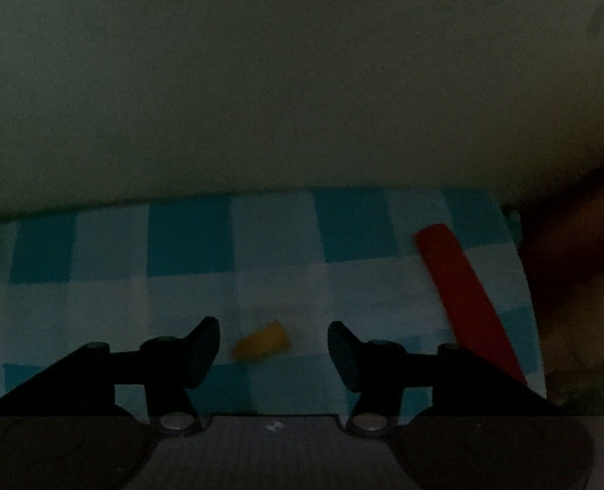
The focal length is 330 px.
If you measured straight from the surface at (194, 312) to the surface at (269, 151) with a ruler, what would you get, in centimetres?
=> 8.9 centimetres
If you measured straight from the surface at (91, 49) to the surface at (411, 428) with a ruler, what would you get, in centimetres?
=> 13.9 centimetres
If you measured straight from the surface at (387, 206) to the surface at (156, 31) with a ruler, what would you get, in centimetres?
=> 16.7 centimetres
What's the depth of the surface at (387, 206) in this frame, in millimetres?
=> 207 millimetres
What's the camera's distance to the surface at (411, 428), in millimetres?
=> 58 millimetres
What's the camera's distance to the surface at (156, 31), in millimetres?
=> 79 millimetres
